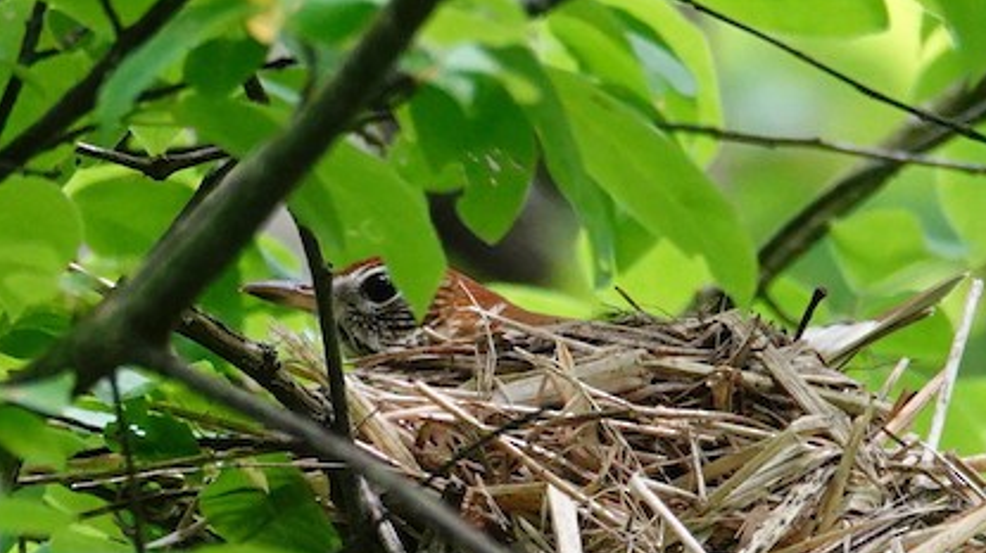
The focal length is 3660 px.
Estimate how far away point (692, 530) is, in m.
0.88
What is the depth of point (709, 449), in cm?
92.5
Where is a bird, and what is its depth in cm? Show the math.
Location: (485, 307)
Edge pixels: (253, 290), (918, 319)
Apparent span = sqrt((918 - 253)^2 + (319 - 290)^2) = 666 px
Physical span: about 20.9 cm
Distance from the camera = focal length * physical span / apparent span = 3660 * 20.9 / 666 = 114.9 cm
